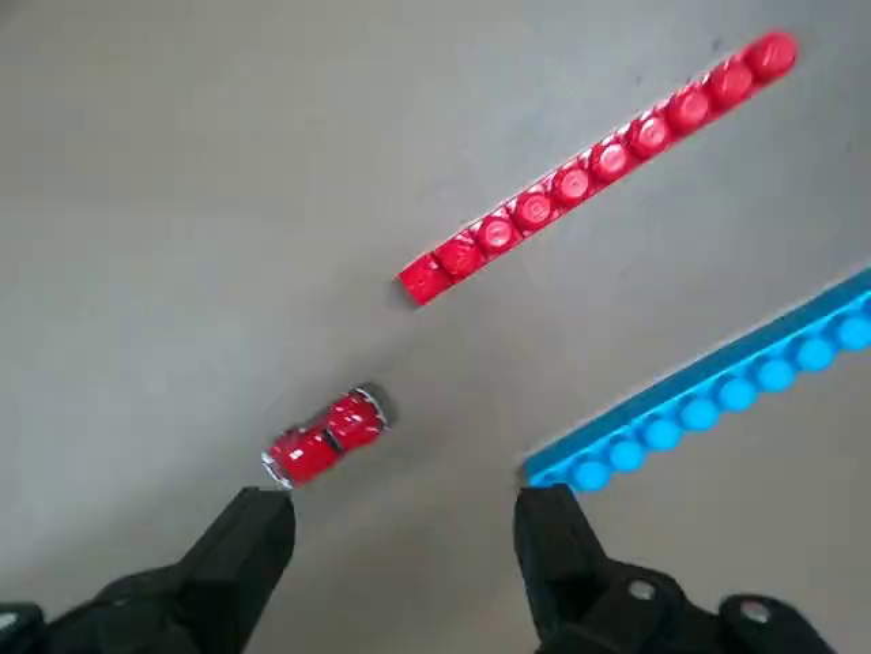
width of the red block located at (x=425, y=279) ... 0.03 m
the toy car observed depth ... 0.43 m
the blue block located at (x=806, y=339) depth ... 0.39 m
